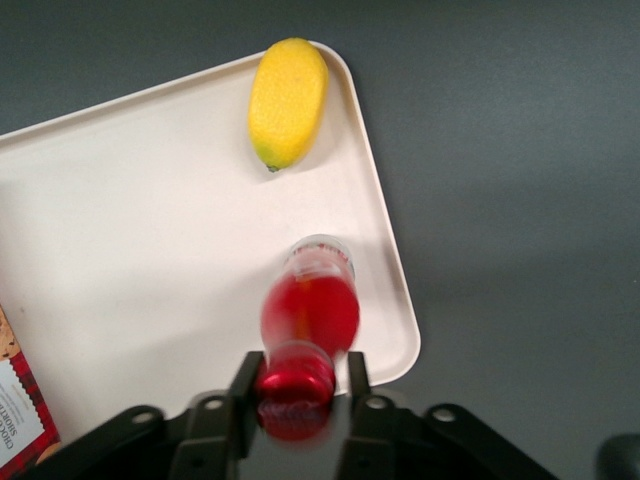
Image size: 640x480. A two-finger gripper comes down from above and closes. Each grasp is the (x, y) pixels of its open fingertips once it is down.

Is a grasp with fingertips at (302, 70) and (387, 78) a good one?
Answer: No

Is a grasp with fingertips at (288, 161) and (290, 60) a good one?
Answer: No

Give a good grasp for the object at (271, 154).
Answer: [[241, 101], [337, 121]]

